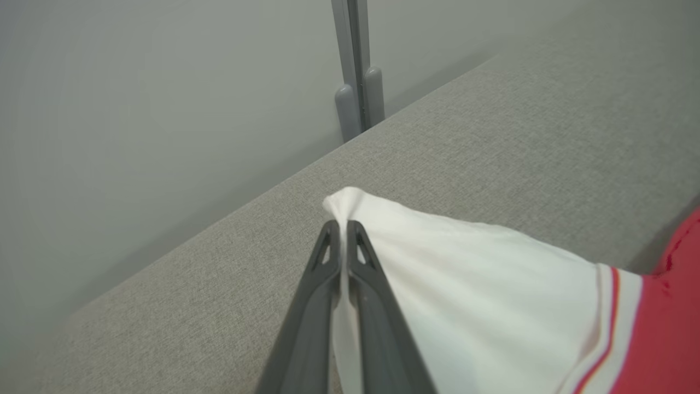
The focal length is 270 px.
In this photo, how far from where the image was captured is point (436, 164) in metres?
0.221

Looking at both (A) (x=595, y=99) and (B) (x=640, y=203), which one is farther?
(A) (x=595, y=99)

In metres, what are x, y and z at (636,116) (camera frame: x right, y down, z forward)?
(0.247, -0.081, 0.218)

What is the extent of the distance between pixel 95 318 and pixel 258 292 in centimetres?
14.2

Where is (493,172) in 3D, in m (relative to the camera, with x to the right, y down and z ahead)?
(0.110, -0.029, 0.206)

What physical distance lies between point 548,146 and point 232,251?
26.6 cm

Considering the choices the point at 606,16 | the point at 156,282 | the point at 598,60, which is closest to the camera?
the point at 156,282

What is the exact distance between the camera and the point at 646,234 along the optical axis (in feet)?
0.540

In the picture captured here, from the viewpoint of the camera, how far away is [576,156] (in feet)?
0.667

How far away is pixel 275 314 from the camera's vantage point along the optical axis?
0.173 metres

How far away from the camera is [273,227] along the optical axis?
0.701 feet

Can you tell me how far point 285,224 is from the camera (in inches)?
8.39

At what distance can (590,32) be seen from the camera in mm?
316

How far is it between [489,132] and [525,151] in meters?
0.034

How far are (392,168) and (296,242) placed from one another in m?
0.100

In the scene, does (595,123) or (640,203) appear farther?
(595,123)

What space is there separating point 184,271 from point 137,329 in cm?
4.9

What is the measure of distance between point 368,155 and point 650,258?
206 mm

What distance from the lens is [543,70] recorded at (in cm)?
27.6

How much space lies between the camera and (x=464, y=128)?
241 millimetres

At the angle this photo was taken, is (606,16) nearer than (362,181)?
No

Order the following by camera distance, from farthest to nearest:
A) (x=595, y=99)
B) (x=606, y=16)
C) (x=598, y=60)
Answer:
(x=606, y=16), (x=598, y=60), (x=595, y=99)

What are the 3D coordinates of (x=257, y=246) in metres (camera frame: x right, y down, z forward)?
(-0.073, 0.028, 0.206)
